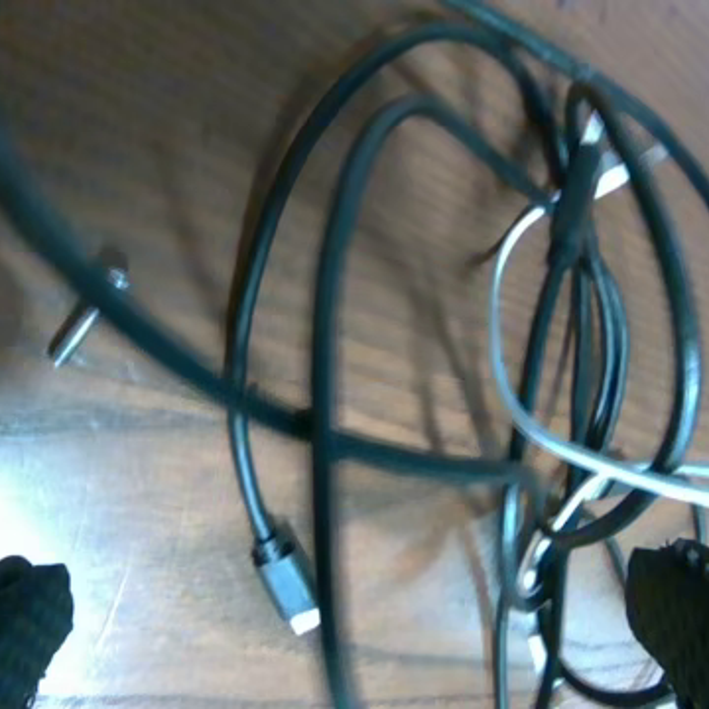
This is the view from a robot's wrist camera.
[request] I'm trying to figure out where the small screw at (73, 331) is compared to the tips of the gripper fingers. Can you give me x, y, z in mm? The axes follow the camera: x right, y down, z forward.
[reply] [-53, -39, 34]
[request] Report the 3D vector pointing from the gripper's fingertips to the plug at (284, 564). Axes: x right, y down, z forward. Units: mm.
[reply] [-14, 20, 71]
